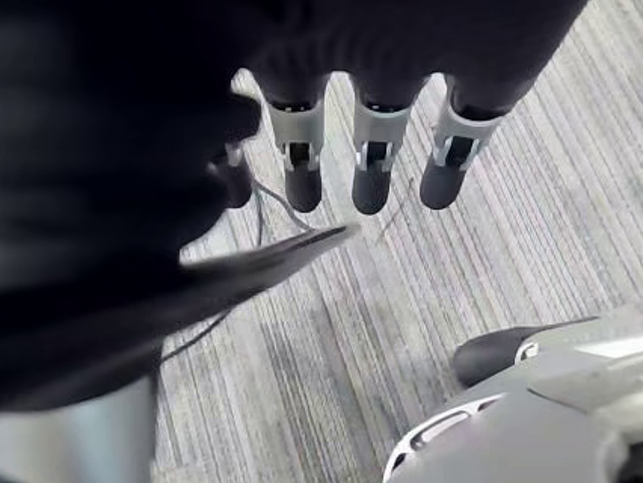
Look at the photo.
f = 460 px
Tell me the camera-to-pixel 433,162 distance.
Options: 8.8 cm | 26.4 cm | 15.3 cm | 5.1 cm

15.3 cm

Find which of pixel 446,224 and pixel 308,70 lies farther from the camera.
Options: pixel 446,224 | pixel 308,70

pixel 446,224

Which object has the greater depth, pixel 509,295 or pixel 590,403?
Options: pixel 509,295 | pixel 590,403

pixel 509,295

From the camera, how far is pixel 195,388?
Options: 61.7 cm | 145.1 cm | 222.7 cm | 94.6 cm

61.7 cm

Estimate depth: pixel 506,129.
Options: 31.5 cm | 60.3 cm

60.3 cm

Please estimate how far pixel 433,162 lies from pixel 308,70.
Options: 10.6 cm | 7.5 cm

7.5 cm

